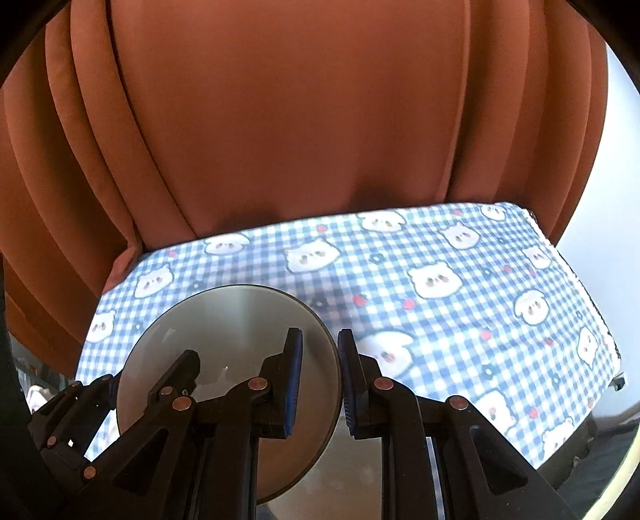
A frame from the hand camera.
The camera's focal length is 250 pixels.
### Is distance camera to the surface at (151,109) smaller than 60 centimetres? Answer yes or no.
Yes.

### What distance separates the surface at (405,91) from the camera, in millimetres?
Roughly 334 millimetres.

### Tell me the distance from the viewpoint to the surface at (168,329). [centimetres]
Roughly 13.0 centimetres.

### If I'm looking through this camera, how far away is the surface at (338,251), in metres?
Roughly 0.470 metres.

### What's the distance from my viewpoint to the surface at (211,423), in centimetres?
Roughly 6.4 centimetres.

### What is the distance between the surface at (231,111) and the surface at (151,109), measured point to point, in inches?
Roughly 5.7 inches.

